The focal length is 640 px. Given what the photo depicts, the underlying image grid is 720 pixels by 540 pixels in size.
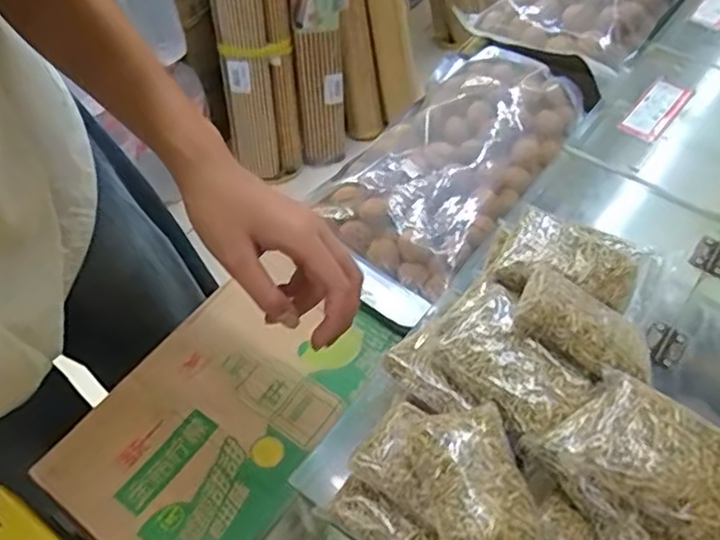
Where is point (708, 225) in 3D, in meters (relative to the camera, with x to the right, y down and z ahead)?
(0.303, -0.038, 0.555)

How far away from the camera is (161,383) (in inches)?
22.34

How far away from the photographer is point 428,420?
0.37m

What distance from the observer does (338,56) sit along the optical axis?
148.8cm

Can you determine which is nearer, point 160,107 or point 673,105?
point 160,107

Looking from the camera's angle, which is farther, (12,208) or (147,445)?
(147,445)

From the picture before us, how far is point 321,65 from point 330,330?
3.956 feet

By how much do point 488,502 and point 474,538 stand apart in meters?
0.02

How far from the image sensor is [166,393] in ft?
1.83

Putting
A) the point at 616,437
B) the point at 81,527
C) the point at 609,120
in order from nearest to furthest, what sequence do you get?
the point at 616,437
the point at 81,527
the point at 609,120

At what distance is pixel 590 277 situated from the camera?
0.45 meters

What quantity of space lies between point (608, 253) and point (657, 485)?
0.18 meters

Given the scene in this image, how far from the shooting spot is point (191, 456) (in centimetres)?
52.3

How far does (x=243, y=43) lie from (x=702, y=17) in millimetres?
904

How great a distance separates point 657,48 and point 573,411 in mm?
507

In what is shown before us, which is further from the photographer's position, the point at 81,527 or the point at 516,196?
the point at 516,196

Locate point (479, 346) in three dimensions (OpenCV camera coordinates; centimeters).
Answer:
(7.6, 5.0, 41.0)

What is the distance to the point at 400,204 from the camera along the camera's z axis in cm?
61.8

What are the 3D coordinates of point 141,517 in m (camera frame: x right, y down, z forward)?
(-0.170, 0.192, 0.495)

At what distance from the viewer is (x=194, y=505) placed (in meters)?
0.50

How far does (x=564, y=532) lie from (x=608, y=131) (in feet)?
1.48

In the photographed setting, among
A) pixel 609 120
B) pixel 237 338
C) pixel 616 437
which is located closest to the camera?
pixel 616 437

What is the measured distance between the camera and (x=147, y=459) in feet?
1.70
